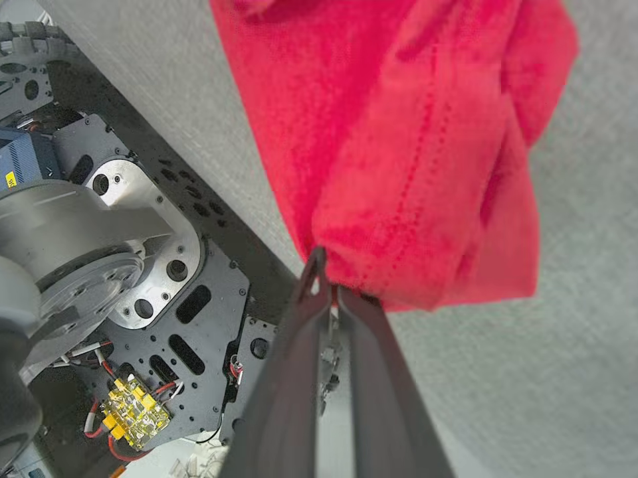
Now find how far the surface at (574, 139) is from the surface at (591, 146). Give it in cm.
=> 0.6 cm
Camera distance of the surface at (574, 139)? Give it in cm.
=> 10.4 cm
How far into the scene is the surface at (576, 129), counting from the camera? Give it in cm.
=> 10.4 cm
Work out how far the surface at (593, 170) is from the camera's viewpoint. Give it in cm.
=> 10.5 cm
How far off is the surface at (591, 146) from whoever took this picture? Give it in cm.
=> 10.3 cm
Please report the distance between the lens and the surface at (605, 89). Give it in cm.
=> 9.9 cm
How far does the camera sit from the surface at (567, 188)? Give it in cm.
=> 10.8 cm
Estimate how far from the lens the surface at (575, 231) is. Give it in cm.
=> 11.0 cm
